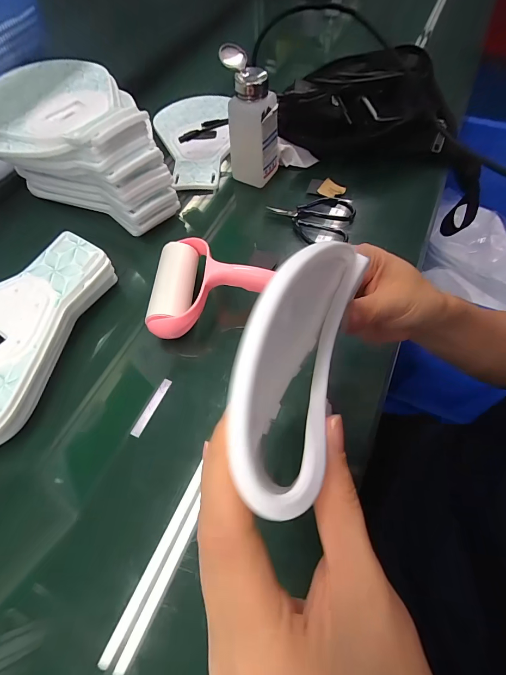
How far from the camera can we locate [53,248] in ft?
1.214

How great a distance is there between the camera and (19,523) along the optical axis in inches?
26.14

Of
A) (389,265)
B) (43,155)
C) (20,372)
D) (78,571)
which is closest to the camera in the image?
(389,265)

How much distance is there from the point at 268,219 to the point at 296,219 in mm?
40

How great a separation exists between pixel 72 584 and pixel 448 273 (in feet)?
4.465

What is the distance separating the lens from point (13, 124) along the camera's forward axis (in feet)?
1.315

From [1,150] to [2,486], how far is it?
64.7cm

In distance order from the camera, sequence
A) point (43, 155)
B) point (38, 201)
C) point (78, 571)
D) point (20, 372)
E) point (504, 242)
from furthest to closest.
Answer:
point (78, 571), point (504, 242), point (38, 201), point (43, 155), point (20, 372)

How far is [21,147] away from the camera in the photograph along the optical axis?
38.8cm

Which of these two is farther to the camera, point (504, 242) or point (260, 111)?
point (504, 242)

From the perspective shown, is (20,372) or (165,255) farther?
(165,255)

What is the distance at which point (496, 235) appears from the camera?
2.124 ft

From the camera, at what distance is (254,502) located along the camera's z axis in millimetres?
91

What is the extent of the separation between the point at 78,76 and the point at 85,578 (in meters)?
1.317

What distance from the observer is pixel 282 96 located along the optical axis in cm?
43.7

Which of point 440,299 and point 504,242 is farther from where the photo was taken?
point 504,242

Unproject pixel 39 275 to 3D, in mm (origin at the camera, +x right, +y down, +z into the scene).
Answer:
(-233, -68, 354)

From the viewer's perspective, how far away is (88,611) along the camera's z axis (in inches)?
38.65

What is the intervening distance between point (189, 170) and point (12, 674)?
111.4cm

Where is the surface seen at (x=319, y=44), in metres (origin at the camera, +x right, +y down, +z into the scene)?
(0.235, -1.039, 1.149)

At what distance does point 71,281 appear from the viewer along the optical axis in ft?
1.142

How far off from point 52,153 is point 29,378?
0.871ft

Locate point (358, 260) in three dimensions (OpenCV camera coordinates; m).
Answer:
(0.051, -0.037, 0.156)
